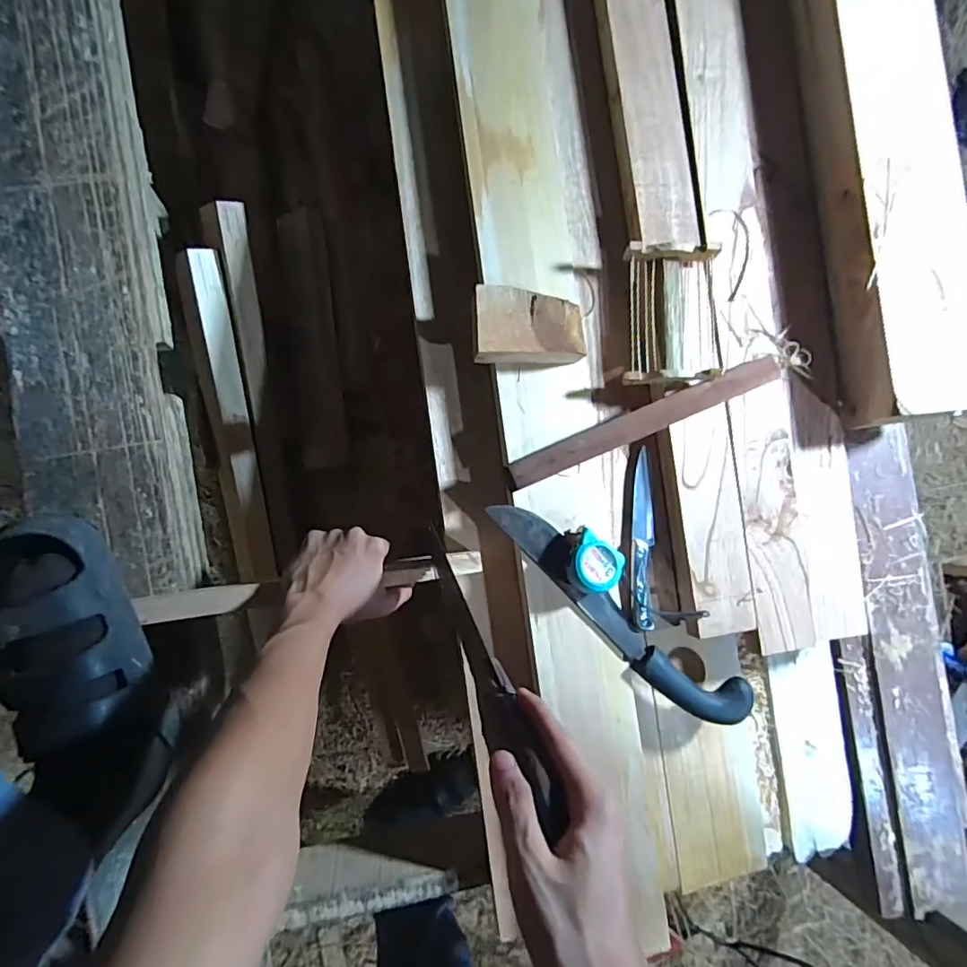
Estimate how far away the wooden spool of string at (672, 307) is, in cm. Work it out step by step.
Edges: (670, 242), (670, 390)
True size across the view ~ 16.3 cm
Size in pixels = 390 - 242 = 148 px
Focal length ~ 540 px
Depth = focal length * true size / size in pixels = 540 * 16.3 / 148 = 59.5 cm
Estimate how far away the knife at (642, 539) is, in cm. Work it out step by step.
Edges: (642, 446), (642, 631)
True size across the view ~ 20.8 cm
Size in pixels = 631 - 446 = 185 px
Depth = focal length * true size / size in pixels = 540 * 20.8 / 185 = 60.7 cm
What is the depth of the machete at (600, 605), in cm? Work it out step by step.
Edges: (486, 509), (745, 719)
True size across the view ~ 36.4 cm
Size in pixels = sqrt((745 - 486)**2 + (719 - 509)**2) = 333 px
Depth = focal length * true size / size in pixels = 540 * 36.4 / 333 = 59.0 cm
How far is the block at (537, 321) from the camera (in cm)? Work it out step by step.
Edges: (474, 327), (584, 327)
True size across the view ~ 11.8 cm
Size in pixels = 584 - 474 = 110 px
Depth = focal length * true size / size in pixels = 540 * 11.8 / 110 = 57.9 cm
